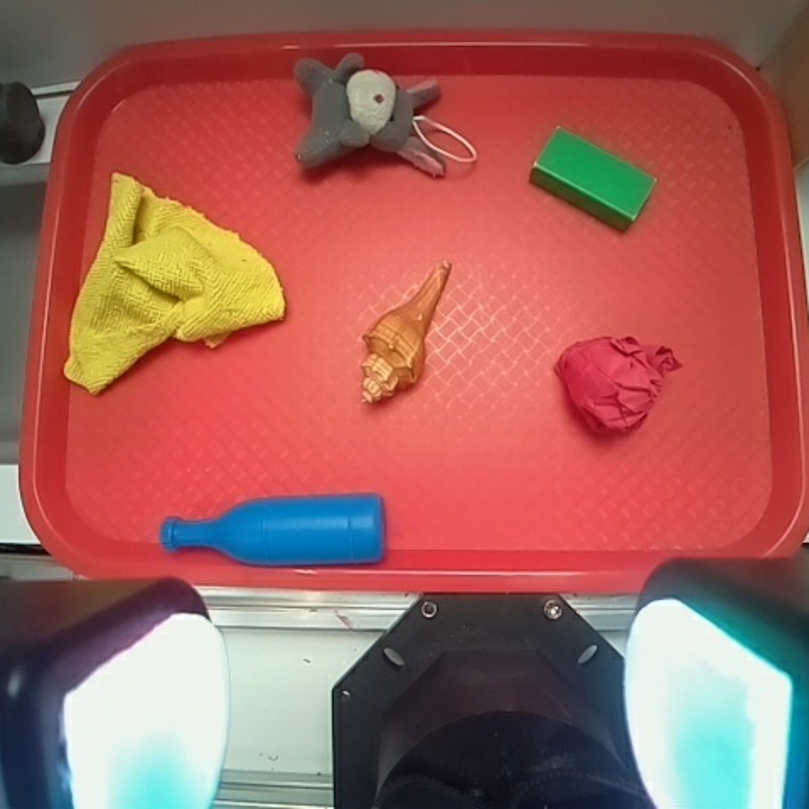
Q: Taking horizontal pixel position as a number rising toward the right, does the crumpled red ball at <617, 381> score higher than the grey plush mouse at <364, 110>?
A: yes
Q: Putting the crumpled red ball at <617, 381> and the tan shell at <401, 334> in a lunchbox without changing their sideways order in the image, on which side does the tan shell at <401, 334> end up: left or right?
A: left
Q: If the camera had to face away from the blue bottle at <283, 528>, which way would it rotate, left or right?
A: right
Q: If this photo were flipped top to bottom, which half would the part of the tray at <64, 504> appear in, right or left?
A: left
